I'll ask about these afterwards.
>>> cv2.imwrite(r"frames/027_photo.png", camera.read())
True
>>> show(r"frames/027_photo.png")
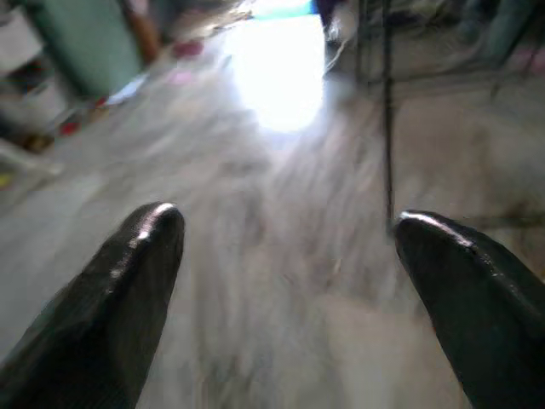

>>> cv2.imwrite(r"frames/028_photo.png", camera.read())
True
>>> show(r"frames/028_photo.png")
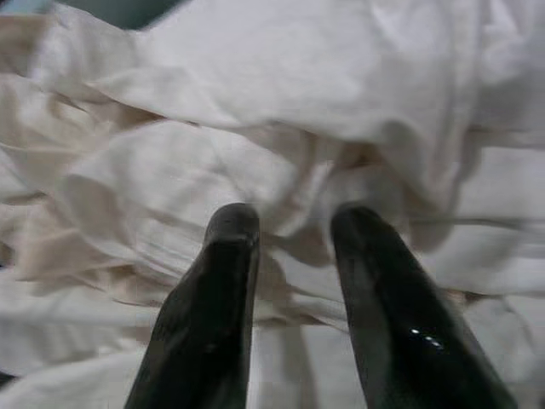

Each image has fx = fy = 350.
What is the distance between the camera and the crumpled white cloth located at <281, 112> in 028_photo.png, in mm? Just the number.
95

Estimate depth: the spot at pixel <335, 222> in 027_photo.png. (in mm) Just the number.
1011

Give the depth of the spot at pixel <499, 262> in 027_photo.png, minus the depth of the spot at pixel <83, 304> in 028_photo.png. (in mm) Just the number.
-75

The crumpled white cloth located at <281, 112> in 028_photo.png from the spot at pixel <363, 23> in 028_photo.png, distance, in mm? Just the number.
32

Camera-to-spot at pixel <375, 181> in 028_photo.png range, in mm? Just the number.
97

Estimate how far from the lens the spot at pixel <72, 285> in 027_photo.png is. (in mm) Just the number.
63

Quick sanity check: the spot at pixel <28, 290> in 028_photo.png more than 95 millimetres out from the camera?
yes

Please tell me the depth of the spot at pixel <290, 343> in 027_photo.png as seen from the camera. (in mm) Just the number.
812

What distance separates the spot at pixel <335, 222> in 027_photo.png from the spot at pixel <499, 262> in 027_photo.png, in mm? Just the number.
950

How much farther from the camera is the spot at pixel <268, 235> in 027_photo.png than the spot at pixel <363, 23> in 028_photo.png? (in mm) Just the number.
929

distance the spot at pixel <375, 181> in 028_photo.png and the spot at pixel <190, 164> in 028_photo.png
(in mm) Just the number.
59

